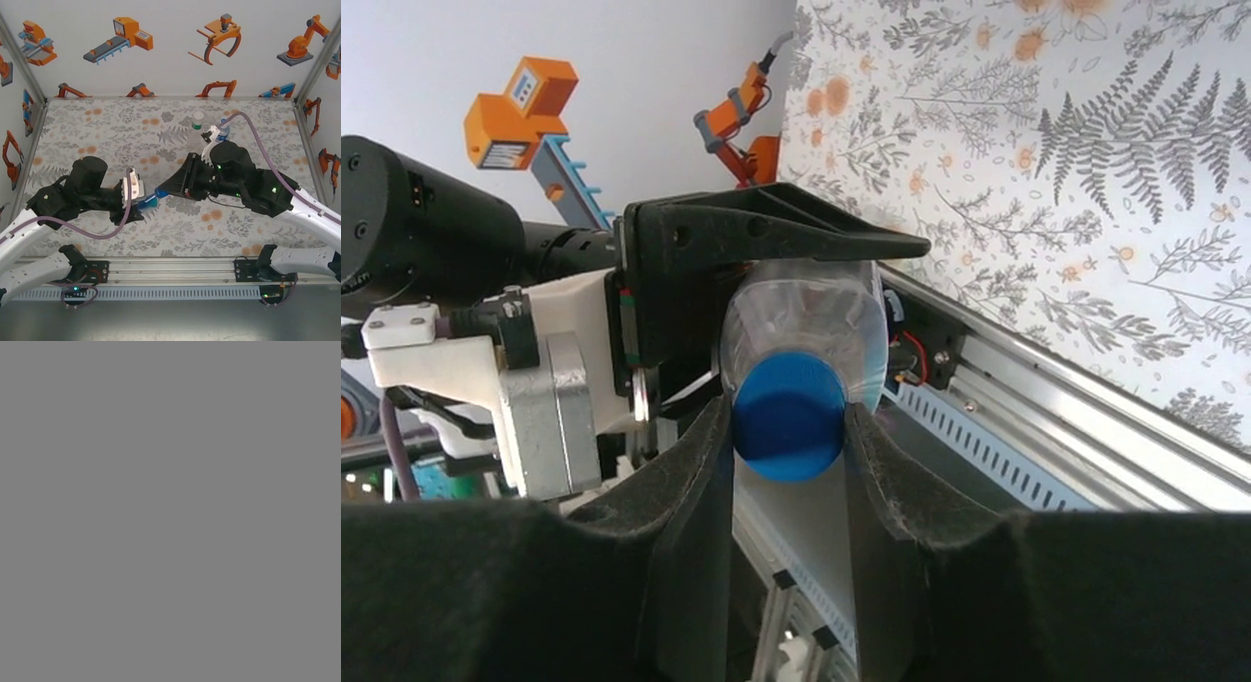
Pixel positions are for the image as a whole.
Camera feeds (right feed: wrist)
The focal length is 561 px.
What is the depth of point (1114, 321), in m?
0.391
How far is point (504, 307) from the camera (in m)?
0.152
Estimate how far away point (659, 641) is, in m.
0.062
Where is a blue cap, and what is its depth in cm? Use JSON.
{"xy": [789, 405], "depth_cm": 13.9}
